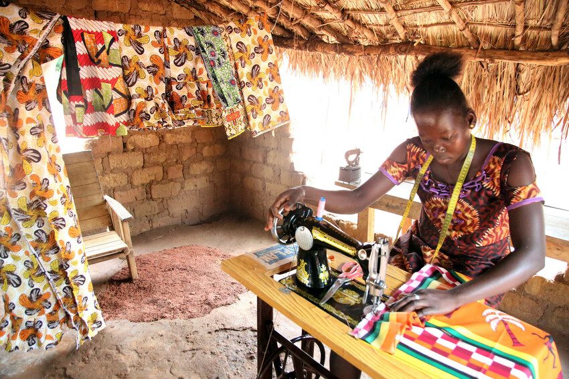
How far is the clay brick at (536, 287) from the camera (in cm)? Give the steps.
Edges: (521, 286), (544, 286)
Real size parallel to the image plane ≈ 17.7 cm
Size in pixels = 544 − 521 = 23 px
Focal length ≈ 370 px
Depth = focal length × real size ÷ size in pixels = 370 × 17.7 ÷ 23 = 284.7 cm
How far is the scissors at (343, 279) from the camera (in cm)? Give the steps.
Edges: (319, 302), (361, 270)
Real size parallel to the image plane ≈ 23.2 cm
Size in pixels = √((361 − 319)² + (302 − 270)²) = 53 px
Depth = focal length × real size ÷ size in pixels = 370 × 23.2 ÷ 53 = 162.0 cm
